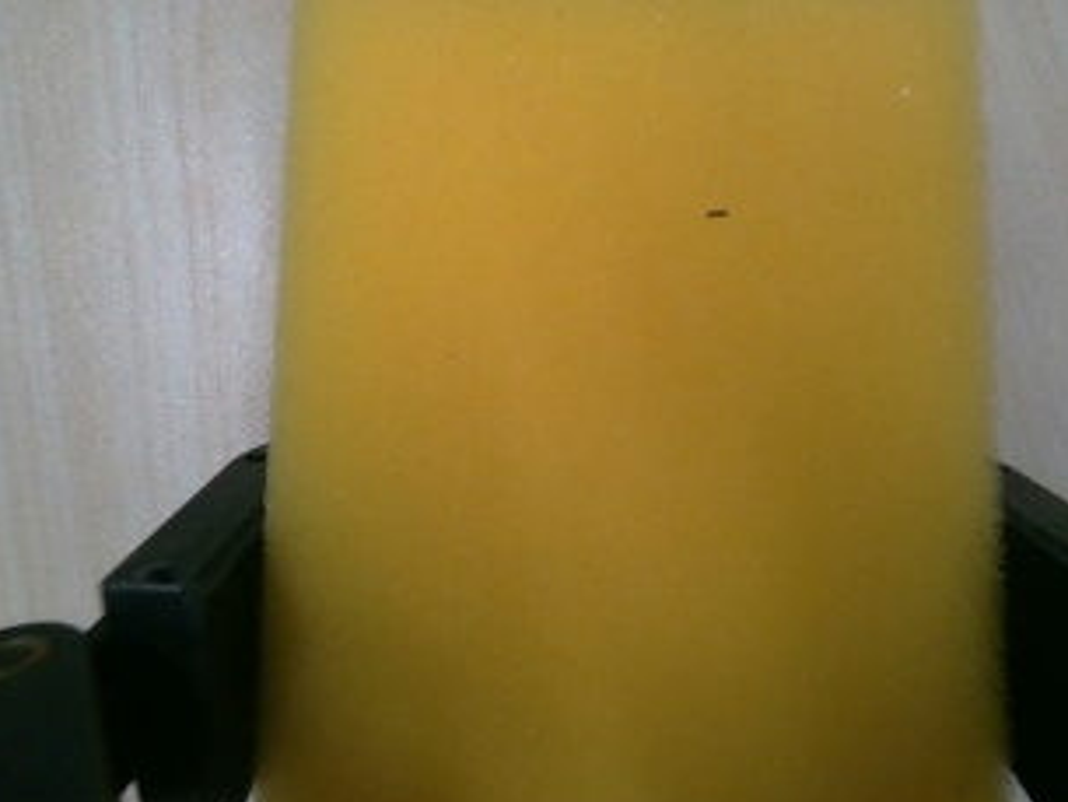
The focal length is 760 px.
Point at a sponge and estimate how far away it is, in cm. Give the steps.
Position in the image: (635, 351)
Edges: (274, 420), (989, 420)
Apparent span = 989 - 274 = 715 px
Actual span ~ 6.2 cm
Depth = focal length * actual span / apparent span = 760 * 6.2 / 715 = 6.6 cm
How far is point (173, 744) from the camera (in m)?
0.063
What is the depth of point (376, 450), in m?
0.063
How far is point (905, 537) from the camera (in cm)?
6.1
